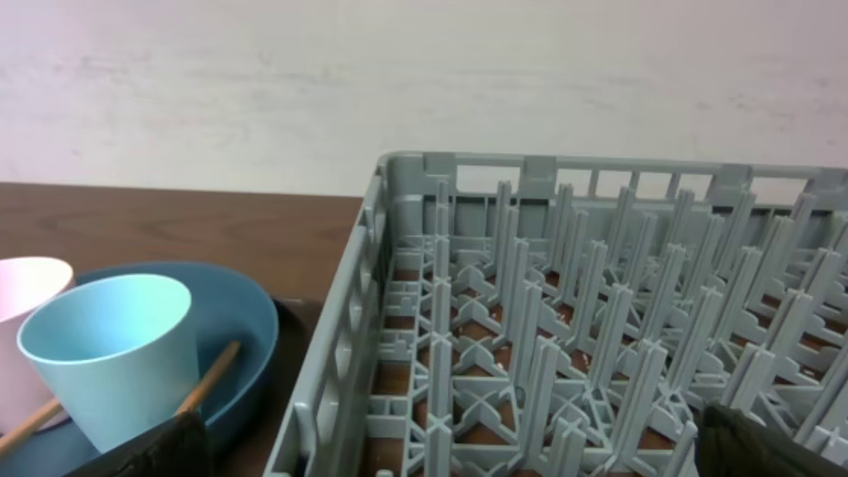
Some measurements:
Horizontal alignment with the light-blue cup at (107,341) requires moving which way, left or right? Left.
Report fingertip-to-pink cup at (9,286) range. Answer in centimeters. 32.7 centimeters.
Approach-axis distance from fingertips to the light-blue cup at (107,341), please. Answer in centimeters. 16.6 centimeters.
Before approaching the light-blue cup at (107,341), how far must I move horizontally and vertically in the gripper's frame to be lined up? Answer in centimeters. 19.4 centimeters to the left, then 8.2 centimeters down.
